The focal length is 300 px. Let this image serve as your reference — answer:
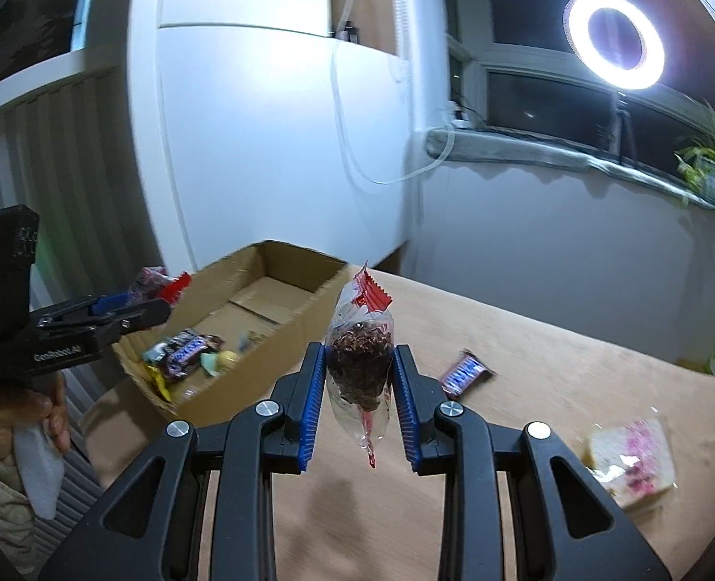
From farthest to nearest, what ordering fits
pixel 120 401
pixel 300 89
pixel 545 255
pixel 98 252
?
pixel 545 255
pixel 300 89
pixel 98 252
pixel 120 401

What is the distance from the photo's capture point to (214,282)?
1.211 feet

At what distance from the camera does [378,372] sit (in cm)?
10.6

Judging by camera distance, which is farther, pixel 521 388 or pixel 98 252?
pixel 98 252

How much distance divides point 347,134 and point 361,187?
126 millimetres

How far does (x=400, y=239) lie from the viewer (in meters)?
0.832

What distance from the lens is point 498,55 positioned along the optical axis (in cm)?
94.1

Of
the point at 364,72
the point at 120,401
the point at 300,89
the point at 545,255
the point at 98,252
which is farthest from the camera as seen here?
the point at 545,255

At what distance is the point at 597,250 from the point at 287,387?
2.531ft

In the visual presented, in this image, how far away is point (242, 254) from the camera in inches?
15.75

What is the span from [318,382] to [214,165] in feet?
1.118

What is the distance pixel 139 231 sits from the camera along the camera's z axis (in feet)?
1.156

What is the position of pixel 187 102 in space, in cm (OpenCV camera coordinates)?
(-20.2, -22.0, 25.6)

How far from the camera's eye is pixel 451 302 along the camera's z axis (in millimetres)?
378

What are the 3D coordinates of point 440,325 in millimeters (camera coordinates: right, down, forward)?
(98, 42, 342)

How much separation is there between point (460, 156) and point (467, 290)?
380 mm

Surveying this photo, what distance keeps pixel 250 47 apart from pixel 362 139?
0.311 meters

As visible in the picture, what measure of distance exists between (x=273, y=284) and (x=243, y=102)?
0.266 m

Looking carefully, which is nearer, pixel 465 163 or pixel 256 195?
pixel 256 195

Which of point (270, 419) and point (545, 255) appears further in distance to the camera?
point (545, 255)

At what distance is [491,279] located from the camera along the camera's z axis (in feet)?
2.509

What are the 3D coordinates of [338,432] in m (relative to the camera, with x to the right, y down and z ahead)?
(-0.016, 0.120, 0.230)

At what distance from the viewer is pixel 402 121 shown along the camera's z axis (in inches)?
25.89
